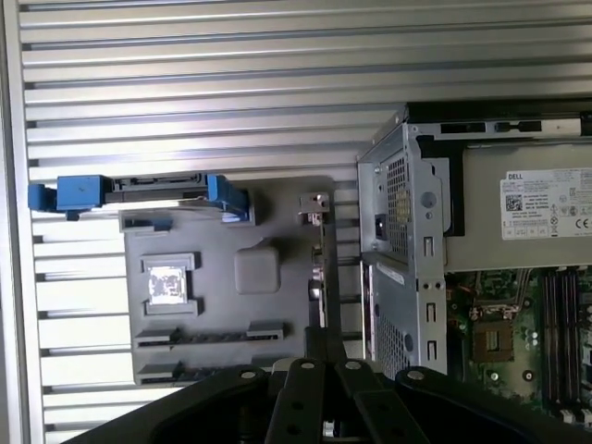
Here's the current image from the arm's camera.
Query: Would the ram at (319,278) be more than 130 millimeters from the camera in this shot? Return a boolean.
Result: true
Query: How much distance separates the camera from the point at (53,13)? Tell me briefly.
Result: 375 millimeters, roughly.
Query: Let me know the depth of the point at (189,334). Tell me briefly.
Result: Roughly 372 millimeters from the viewpoint.
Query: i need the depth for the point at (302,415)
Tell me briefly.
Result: About 82 millimeters from the camera.
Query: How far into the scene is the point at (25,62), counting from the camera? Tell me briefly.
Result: The point at (25,62) sits about 375 millimeters away.
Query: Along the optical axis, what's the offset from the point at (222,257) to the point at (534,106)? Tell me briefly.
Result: Close to -157 millimeters.
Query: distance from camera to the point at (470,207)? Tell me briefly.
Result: I'd say 224 millimeters.
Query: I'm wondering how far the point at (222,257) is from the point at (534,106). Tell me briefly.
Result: 286 millimeters
